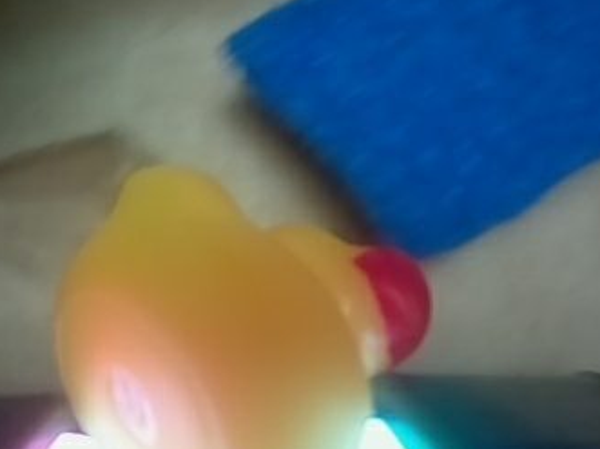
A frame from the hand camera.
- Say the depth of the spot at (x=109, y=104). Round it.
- Close to 3in.
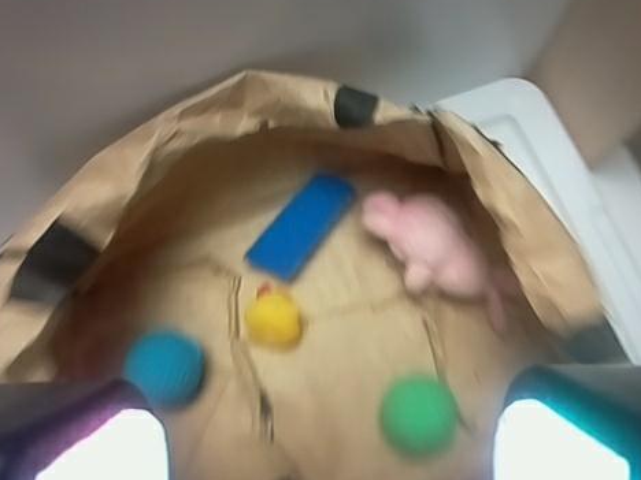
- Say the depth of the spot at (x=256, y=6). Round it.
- Close to 7in.
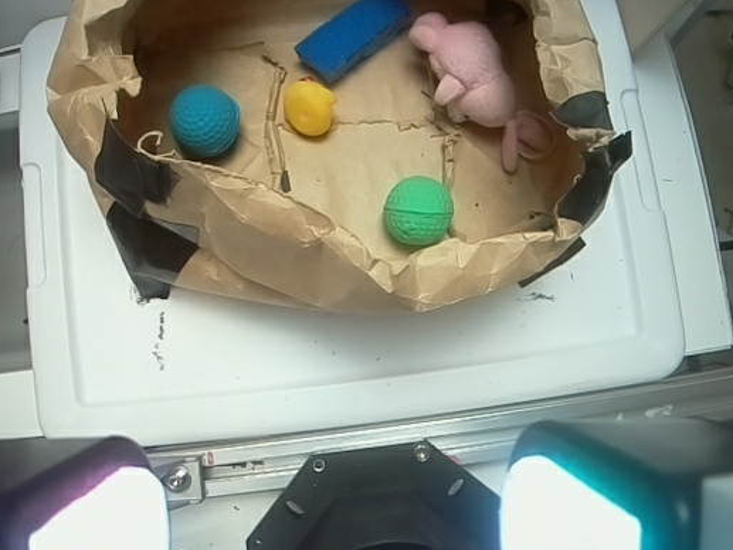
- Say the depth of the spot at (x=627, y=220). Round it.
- Close to 12in.
